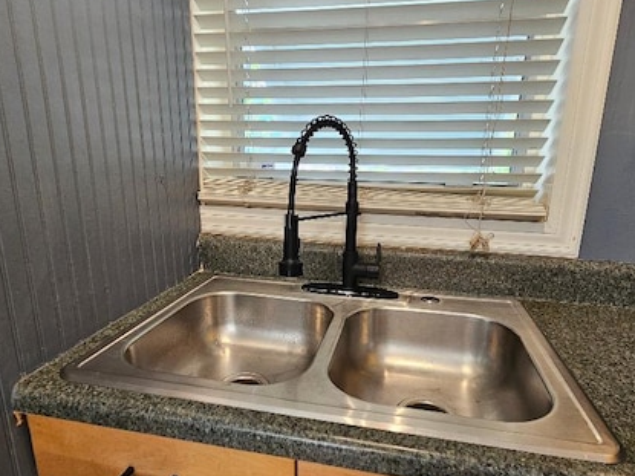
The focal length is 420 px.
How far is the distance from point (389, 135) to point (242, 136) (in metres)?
0.42

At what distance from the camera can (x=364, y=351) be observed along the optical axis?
99cm

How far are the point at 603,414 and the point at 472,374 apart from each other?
0.35 meters

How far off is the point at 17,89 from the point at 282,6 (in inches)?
27.7

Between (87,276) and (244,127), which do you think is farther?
(244,127)

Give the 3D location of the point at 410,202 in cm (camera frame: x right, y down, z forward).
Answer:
(25, -9, 112)

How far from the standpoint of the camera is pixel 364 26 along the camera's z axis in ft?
3.45

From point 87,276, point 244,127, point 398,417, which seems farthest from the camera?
point 244,127

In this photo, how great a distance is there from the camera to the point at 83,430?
66 centimetres

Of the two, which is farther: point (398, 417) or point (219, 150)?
point (219, 150)

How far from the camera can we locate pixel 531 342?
32.6 inches

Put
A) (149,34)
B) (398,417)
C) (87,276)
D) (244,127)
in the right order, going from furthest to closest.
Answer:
(244,127) → (149,34) → (87,276) → (398,417)

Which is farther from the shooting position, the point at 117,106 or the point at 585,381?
the point at 117,106

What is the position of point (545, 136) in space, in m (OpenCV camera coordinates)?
(0.56, -0.25, 1.02)

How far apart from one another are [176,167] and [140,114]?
194 mm

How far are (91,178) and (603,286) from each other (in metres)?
1.16

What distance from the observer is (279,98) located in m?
1.17

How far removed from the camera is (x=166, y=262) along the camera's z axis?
3.49 feet

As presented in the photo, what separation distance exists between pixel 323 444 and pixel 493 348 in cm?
54

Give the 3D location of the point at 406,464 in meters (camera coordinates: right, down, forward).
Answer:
(0.12, 0.29, 0.54)

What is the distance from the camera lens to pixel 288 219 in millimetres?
957

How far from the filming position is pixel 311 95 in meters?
1.14

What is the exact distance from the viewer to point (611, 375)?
27.8 inches
